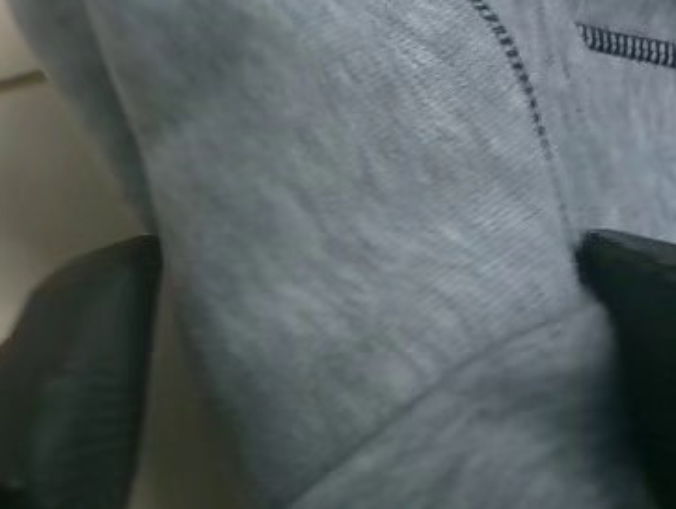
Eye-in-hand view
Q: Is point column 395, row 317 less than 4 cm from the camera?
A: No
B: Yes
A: A
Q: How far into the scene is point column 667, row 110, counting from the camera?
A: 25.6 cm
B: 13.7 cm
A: B
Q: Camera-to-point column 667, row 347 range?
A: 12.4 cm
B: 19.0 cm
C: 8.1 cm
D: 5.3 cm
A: C
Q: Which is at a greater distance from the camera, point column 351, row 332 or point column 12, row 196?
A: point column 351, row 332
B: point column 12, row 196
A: B
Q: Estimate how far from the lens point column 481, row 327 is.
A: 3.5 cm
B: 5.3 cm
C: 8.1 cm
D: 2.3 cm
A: C
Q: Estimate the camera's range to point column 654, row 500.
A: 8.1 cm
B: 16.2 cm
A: A
